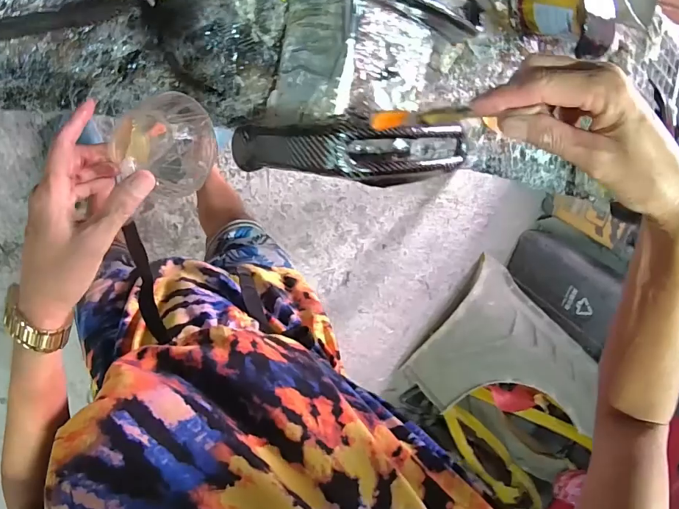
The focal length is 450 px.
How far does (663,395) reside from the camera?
0.275 meters

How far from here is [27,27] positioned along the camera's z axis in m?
0.313

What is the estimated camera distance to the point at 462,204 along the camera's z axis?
1931mm

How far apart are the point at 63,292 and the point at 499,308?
2032 millimetres

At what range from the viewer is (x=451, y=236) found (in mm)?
2005

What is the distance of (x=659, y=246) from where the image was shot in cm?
23.6

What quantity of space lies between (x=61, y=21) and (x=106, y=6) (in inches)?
1.89

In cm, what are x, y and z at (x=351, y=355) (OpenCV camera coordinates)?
(6.0, 45.1, 200.7)

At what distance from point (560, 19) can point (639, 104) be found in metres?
0.535

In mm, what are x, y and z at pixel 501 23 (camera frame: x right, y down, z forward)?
(284, -382, 654)

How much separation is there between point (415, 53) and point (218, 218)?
630mm

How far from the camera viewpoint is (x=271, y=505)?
22.6 centimetres

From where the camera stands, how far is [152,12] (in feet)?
1.271

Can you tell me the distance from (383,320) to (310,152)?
65.50 inches

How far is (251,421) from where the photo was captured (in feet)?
1.020

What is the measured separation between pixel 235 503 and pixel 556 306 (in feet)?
7.083

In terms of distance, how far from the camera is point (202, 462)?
0.246 meters

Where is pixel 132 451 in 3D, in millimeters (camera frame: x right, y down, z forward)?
(-122, 122, 235)
